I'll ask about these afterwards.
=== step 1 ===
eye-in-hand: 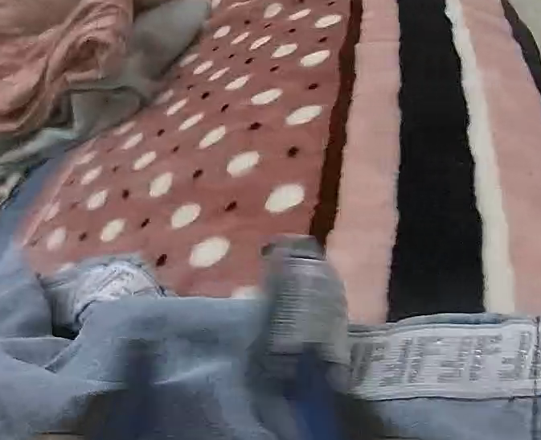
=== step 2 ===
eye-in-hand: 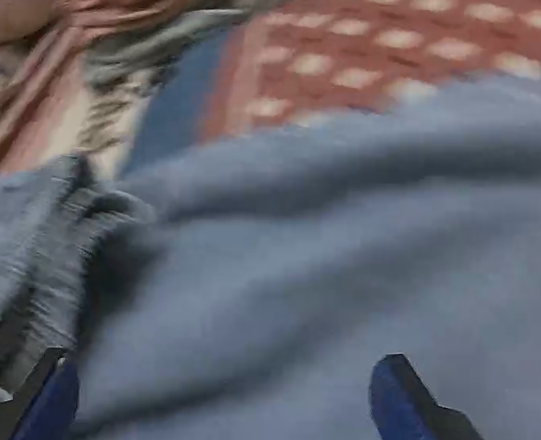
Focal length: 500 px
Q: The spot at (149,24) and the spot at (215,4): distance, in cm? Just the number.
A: 7.1
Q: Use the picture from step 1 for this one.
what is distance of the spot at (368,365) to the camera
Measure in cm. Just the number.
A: 15.1
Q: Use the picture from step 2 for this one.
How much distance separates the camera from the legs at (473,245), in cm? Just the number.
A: 15.1
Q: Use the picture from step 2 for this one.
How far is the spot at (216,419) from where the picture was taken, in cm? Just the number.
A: 16.1
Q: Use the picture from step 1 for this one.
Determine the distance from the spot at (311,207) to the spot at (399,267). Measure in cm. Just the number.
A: 5.5
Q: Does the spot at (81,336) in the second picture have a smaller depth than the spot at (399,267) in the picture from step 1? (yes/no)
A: No.
